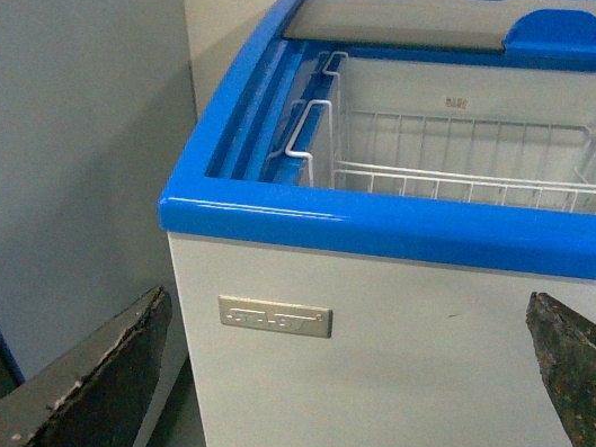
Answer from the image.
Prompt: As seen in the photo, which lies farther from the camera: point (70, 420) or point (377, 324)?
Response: Point (377, 324).

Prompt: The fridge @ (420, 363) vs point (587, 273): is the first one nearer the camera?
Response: No.

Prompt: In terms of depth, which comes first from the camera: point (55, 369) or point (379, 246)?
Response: Point (55, 369).

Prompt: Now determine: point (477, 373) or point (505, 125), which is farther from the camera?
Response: Point (505, 125).

